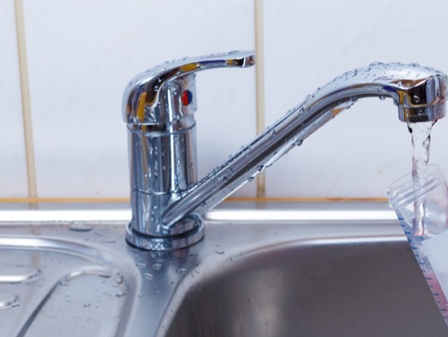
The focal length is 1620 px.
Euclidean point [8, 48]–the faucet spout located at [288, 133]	239 mm
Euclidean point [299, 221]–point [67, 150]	176 mm
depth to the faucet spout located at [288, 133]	1035 mm
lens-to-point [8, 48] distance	1146 mm
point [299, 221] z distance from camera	1160 mm
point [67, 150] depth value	1173 mm
